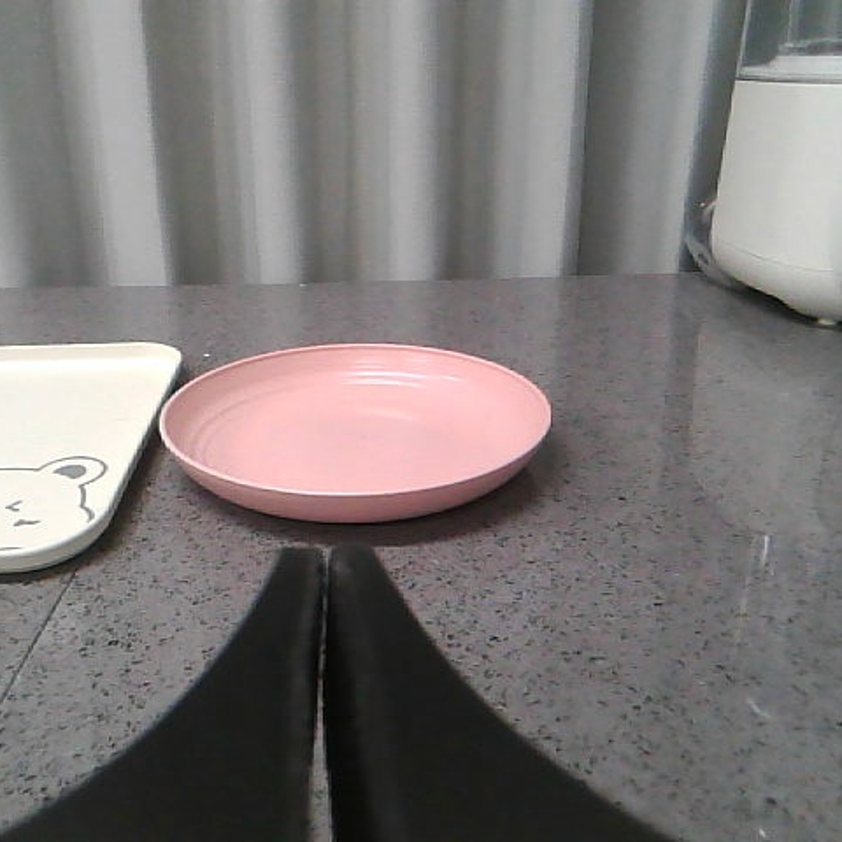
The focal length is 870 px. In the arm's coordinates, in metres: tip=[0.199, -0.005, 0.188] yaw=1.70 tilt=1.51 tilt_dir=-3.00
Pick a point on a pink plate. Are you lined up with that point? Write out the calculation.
Pink plate: pixel (337, 434)
Going straight down, the gripper lands: below the image
Gap right in the image ≈ 0.002 m
Gap up in the image ≈ 0.310 m
Image right, in the arm's axes = (cos(yaw), sin(yaw)) = (cos(1.70), sin(1.70)) = (-0.129, 0.992)
Image up, in the arm's axes = (-sin(yaw), cos(yaw)) = (-0.992, -0.129)
Move = gap right × image right + gap up × image up = 0.002 × (-0.129, 0.992) + 0.310 × (-0.992, -0.129) = (-0.308, -0.038) m
New position = tip + move = (0.199, -0.005) + (-0.308, -0.038) = (-0.109, -0.043) m
Distance to move = √((-0.308)² + (-0.038)²) = 0.310 m
Lined up (within 0.02 m)? 0.310 ≥ 0.02, so no
